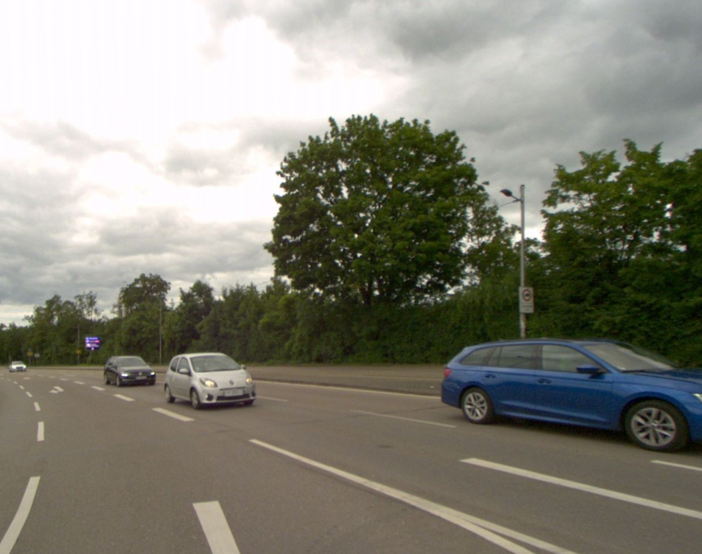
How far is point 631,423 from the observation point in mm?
7359

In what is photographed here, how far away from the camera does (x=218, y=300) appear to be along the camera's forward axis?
51588 millimetres

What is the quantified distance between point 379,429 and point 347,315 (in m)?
30.0

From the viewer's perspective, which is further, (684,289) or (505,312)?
(505,312)

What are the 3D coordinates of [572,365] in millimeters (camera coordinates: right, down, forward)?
(3039, 1325, 8185)

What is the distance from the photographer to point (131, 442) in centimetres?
835

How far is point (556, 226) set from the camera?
2578cm

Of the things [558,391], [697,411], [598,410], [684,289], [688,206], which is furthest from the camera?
[688,206]

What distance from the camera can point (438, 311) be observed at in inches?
1228

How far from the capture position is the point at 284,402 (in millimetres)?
14453

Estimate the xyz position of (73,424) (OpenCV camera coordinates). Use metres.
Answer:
(-6.55, 3.40, 10.68)

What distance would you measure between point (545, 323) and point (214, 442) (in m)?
21.1

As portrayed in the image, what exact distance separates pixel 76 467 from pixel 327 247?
88.7 feet

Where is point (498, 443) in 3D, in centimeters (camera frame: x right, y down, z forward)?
(219, 260, 838)

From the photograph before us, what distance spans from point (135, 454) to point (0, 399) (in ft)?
48.8

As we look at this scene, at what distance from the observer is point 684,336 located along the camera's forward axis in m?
22.2

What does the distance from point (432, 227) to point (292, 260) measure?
9.59 meters

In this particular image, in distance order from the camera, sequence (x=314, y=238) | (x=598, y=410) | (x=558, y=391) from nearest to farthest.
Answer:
1. (x=598, y=410)
2. (x=558, y=391)
3. (x=314, y=238)

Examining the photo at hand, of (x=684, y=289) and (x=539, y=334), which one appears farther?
(x=539, y=334)

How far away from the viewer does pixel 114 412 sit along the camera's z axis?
42.4 feet

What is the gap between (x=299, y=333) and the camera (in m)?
39.3

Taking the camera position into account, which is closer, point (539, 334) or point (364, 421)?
point (364, 421)

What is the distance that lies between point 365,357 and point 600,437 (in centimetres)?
2780
